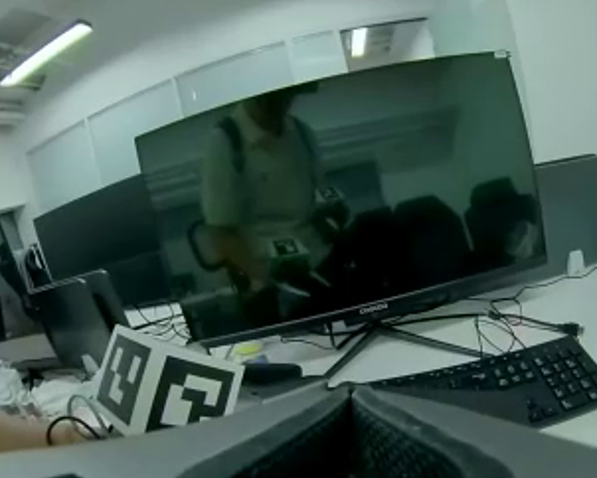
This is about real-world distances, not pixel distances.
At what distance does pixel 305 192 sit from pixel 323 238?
0.070 meters

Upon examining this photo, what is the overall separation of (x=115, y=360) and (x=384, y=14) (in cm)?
316.3

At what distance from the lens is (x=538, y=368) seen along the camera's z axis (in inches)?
11.47

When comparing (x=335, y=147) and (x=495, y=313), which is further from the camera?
(x=495, y=313)

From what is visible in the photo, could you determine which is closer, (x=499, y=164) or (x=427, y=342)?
(x=499, y=164)

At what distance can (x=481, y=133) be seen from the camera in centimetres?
37.8

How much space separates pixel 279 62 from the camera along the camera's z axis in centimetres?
259.3

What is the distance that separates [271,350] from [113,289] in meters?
0.440

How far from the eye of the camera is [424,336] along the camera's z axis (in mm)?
483

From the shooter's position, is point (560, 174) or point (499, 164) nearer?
point (499, 164)

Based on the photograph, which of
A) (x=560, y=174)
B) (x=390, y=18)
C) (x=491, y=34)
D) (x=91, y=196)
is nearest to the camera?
(x=560, y=174)

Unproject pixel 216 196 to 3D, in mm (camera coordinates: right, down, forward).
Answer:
(-122, -62, 444)

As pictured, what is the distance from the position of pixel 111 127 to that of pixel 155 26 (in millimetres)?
1135

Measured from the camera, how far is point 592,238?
1.476 feet

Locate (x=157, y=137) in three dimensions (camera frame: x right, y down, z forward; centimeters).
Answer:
(-22.3, -15.6, 44.7)

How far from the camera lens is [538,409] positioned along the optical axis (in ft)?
0.803

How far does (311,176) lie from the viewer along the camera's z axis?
422mm

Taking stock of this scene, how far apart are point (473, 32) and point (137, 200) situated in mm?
2724

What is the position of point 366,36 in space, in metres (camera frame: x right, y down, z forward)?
(0.592, -1.975, 2.516)

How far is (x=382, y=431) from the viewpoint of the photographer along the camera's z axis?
0.256 ft

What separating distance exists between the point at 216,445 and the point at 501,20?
8.812 feet

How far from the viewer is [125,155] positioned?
3.060 meters

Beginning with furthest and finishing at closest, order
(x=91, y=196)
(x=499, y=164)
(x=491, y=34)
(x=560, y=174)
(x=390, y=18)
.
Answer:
(x=390, y=18)
(x=491, y=34)
(x=91, y=196)
(x=560, y=174)
(x=499, y=164)
